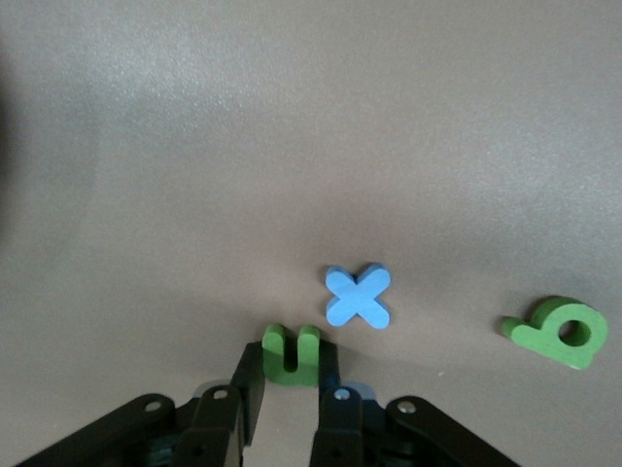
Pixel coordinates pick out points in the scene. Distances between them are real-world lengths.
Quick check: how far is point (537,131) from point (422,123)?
It comes to 4.1 centimetres.
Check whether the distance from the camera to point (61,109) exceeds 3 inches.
Yes.
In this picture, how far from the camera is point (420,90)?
Depth: 13.4 centimetres.
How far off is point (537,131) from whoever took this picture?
13.3 centimetres from the camera.
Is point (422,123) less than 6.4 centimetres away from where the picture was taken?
No.
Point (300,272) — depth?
15.0 centimetres from the camera.
